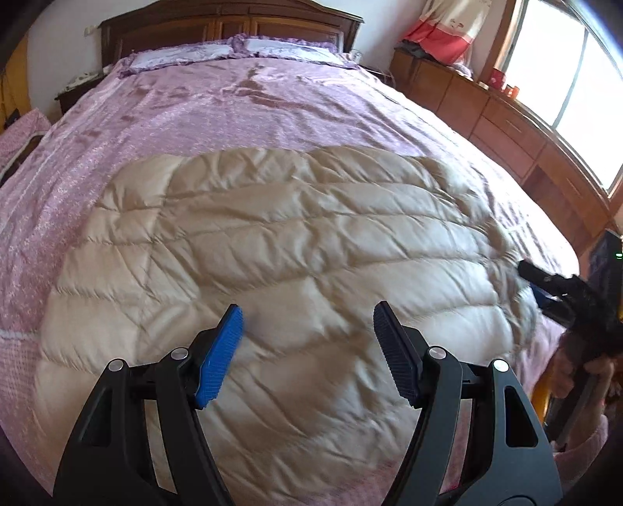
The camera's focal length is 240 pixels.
Q1. Which is closer to the camera if you compare the surface at [474, 99] and the surface at [226, 124]?
A1. surface at [226, 124]

Q2. Can you tell how far the surface at [227, 351] is from the camera? Report lengths in metres. Digits only.
A2. 0.089

Q3. From where this photo was taken, how far away is the surface at [307, 62]? Report lengths in metres. Digits only.
A3. 1.082

Q4. Distance between the surface at [176, 359] and the surface at [227, 351] please
Report lengths in metres. Digits only.
A4. 0.025

Q5. Could you estimate how far the surface at [243, 129] is from the camera? Report lengths in metres. Digits only.
A5. 0.382

Q6. What's the camera's distance to the surface at [176, 359]? Report lengths in metres. Digits only.
A6. 0.067

Q7. i need the depth for the surface at [440, 72]
Report lengths in metres. Digits only.
A7. 1.268

